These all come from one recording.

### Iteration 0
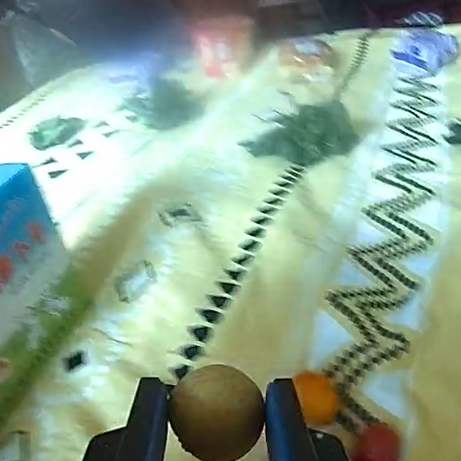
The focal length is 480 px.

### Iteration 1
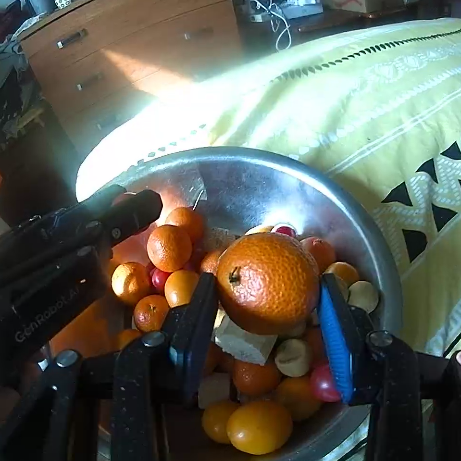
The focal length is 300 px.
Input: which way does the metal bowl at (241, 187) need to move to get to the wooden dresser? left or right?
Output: left
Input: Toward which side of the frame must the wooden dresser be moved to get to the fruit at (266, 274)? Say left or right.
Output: right
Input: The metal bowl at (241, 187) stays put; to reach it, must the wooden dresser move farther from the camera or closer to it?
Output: closer
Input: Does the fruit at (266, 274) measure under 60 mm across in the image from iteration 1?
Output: yes
